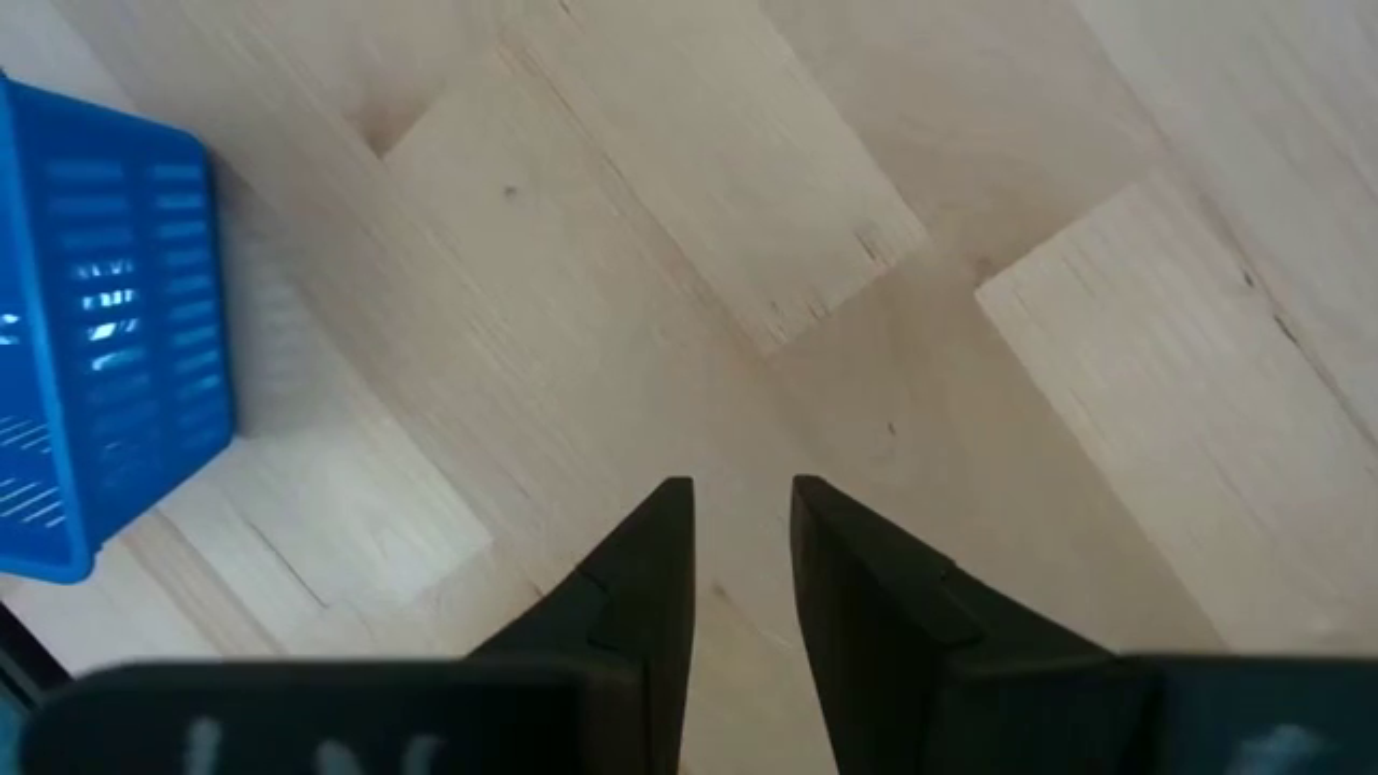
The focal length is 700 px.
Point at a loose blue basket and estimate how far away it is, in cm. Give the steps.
Pixel: (97, 347)
Endpoints: (118, 113), (118, 532)
Span in pixels = 532 − 113 = 419 px
True span ≈ 9.7 cm
Depth = focal length × true span ÷ span in pixels = 700 × 9.7 ÷ 419 = 16.2 cm
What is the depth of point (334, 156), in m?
0.18
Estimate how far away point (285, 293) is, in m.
0.20
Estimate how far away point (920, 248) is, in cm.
15.7
